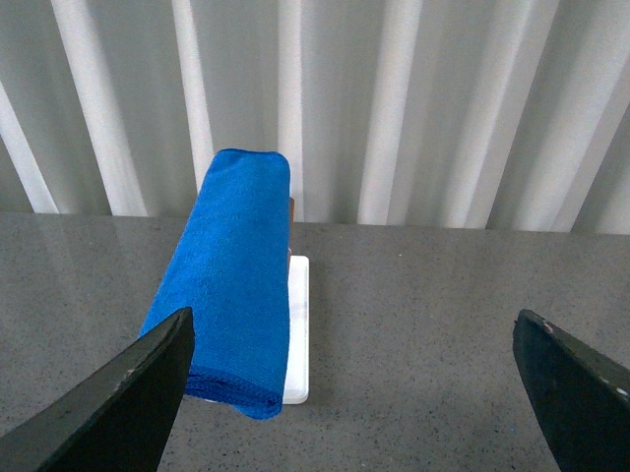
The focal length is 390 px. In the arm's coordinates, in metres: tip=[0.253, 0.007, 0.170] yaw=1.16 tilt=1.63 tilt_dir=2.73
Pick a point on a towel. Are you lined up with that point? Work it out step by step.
Towel: pixel (230, 275)
Where the gripper would land if it went straight down: below the image
Offset right in the image ≈ -0.072 m
Offset up in the image ≈ 0.186 m
Image right, in the arm's axes = (cos(yaw), sin(yaw)) = (cos(1.16), sin(1.16)) = (0.399, 0.917)
Image up, in the arm's axes = (-sin(yaw), cos(yaw)) = (-0.917, 0.399)
Move = offset right × image right + offset up × image up = -0.072 × (0.399, 0.917) + 0.186 × (-0.917, 0.399) = (-0.199, 0.008) m
Target = tip + move = (0.253, 0.007) + (-0.199, 0.008) = (0.054, 0.015) m
Distance to move = √((-0.199)² + 0.008²) = 0.199 m
Lined up (within 0.02 m)? 0.199 ≥ 0.02, so no
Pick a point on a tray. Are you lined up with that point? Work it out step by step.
Tray: pixel (298, 335)
Where the gripper would land if it went straight down: below the image
Offset right in the image ≈ -0.020 m
Offset up in the image ≈ 0.286 m
Image right, in the arm's axes = (cos(yaw), sin(yaw)) = (cos(1.16), sin(1.16)) = (0.399, 0.917)
Image up, in the arm's axes = (-sin(yaw), cos(yaw)) = (-0.917, 0.399)
Move = offset right × image right + offset up × image up = -0.020 × (0.399, 0.917) + 0.286 × (-0.917, 0.399) = (-0.270, 0.096) m
Target = tip + move = (0.253, 0.007) + (-0.270, 0.096) = (-0.017, 0.103) m
Distance to move = √((-0.270)² + 0.096²) = 0.287 m
Lined up (within 0.02 m)? 0.287 ≥ 0.02, so no
